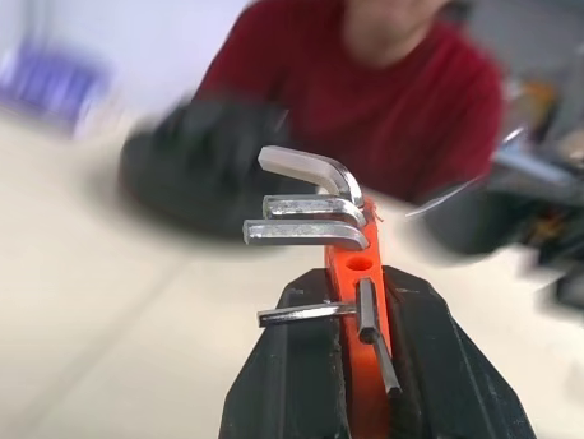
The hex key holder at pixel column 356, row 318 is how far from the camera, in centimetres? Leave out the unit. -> 7.2
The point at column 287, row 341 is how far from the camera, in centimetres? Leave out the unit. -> 6.9
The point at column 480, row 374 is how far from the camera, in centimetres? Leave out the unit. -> 6.5
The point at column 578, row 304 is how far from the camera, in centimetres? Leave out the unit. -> 15.9
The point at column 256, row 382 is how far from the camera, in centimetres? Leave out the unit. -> 6.4
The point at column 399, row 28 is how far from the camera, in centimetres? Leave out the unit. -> 70.3
